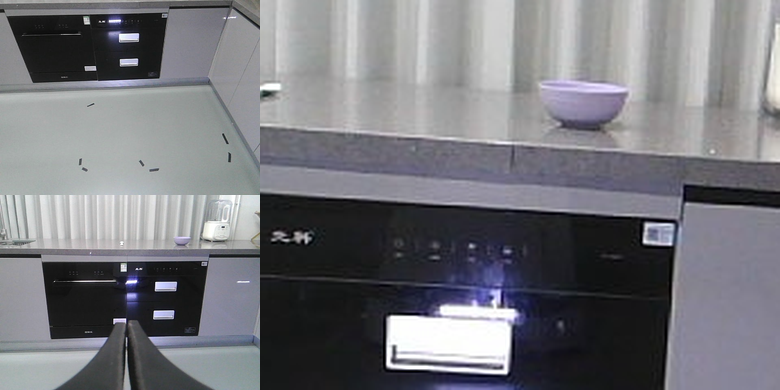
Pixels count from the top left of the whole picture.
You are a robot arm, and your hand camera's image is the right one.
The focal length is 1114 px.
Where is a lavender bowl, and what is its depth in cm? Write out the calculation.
Position in the image: (585, 100)
Edges: (543, 101), (621, 109)
Apparent span = sqrt((621 - 543)^2 + (109 - 101)^2) = 78 px
Physical span: about 11.3 cm
Distance = focal length * physical span / apparent span = 1114 * 11.3 / 78 = 161.4 cm
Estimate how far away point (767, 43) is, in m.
2.07
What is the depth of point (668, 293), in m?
1.51
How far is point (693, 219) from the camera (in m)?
1.48
